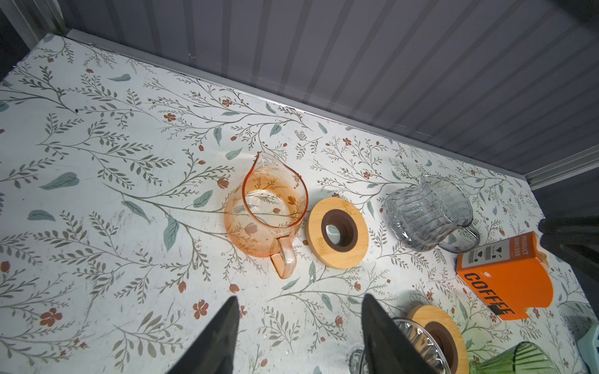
### Could you estimate how far the point at (77, 266) is from the camera? (Unit: cm) Reply in plain English.
That's 21.7 centimeters.

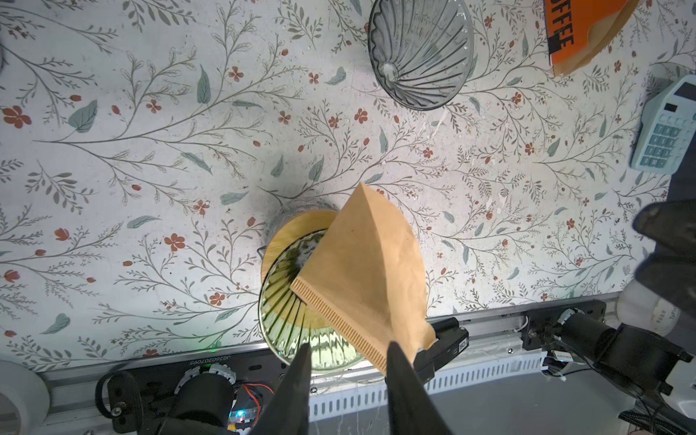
### Could you estimate how far the point at (447, 335) is from the camera? (Unit: cm) Reply in plain English.
That's 36.7 centimeters.

